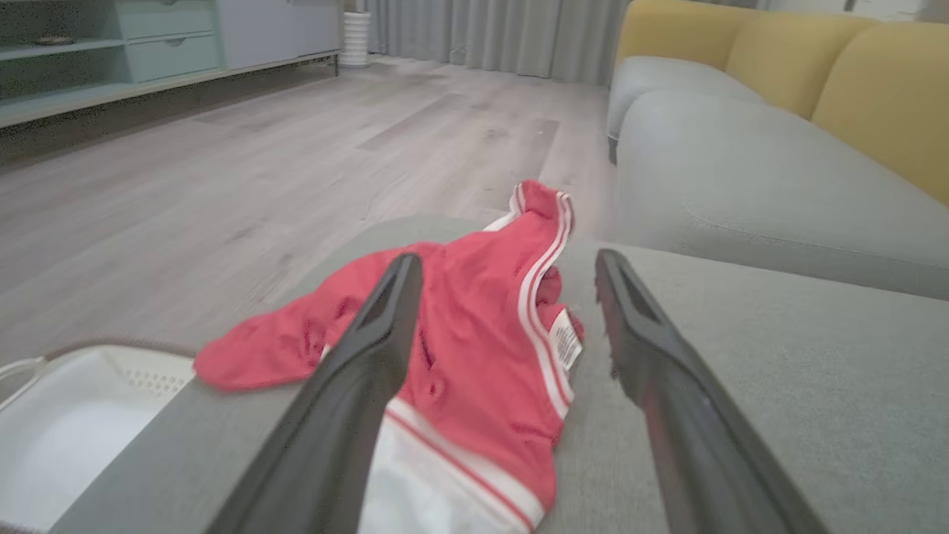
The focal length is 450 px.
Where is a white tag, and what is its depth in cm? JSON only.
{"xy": [563, 338], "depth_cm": 28.6}
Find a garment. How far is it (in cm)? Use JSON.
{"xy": [462, 466], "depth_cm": 23.2}
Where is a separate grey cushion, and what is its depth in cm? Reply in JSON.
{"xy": [750, 191], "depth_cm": 71.3}
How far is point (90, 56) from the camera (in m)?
1.54
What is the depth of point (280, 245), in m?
1.07
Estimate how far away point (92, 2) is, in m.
1.44
